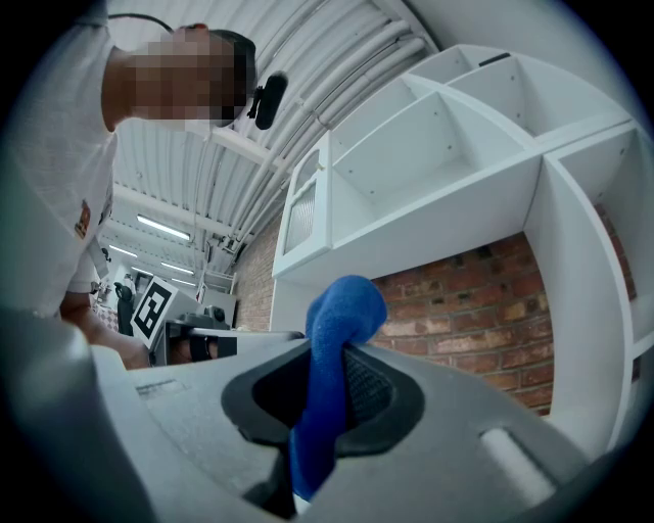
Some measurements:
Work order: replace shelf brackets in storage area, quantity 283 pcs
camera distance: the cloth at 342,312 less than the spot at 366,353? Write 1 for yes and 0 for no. 0
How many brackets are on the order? 283 pcs
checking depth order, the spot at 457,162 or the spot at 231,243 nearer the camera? the spot at 457,162
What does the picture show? It shows a gripper holding a blue cloth near white shelves and a brick wall, with a person standing to the left.
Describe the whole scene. A fisheye view looks up past a gripper holding a blue cloth, with white shelving and a brick wall on the right. On the left, a person in a white shirt with a blurred face stands near a black-and-white marker. Overhead is a white ribbed ceiling with pipes and strip lights.
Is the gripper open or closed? Closed on something
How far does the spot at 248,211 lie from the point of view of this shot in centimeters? 207.2 centimeters
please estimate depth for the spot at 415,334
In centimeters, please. 41.3 centimeters
